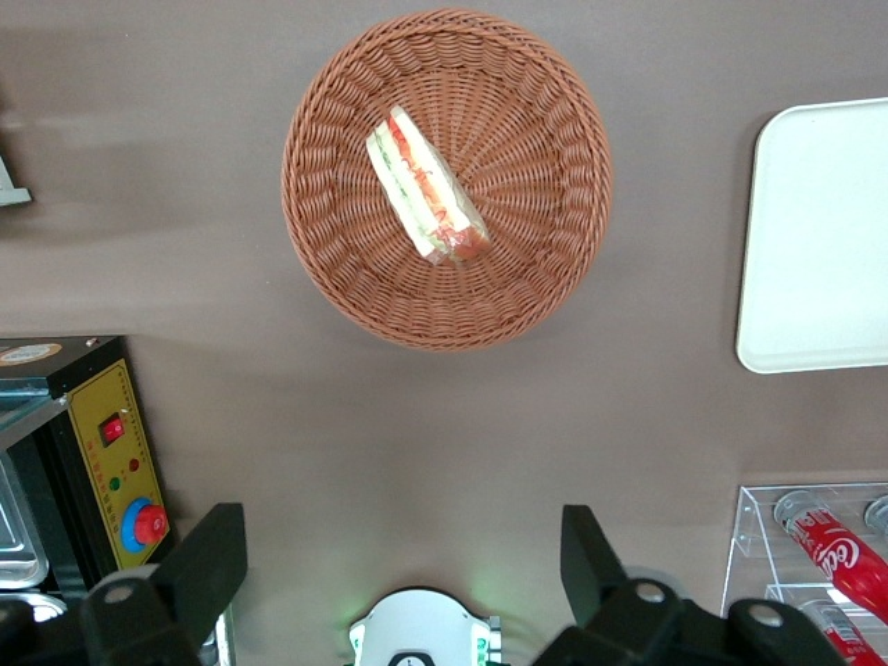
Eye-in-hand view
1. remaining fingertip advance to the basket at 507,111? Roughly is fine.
It's 36 cm.
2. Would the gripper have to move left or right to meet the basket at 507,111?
Right, judging by the image.
